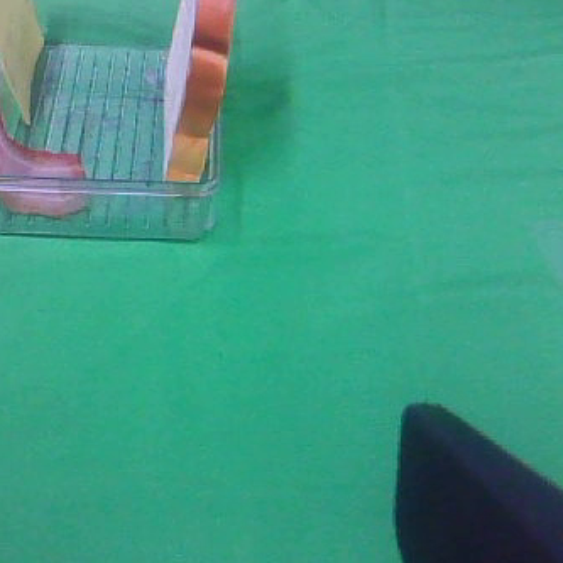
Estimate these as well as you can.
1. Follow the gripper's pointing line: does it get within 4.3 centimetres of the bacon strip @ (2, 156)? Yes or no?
No.
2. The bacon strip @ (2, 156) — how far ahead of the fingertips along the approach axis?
Roughly 34.4 centimetres.
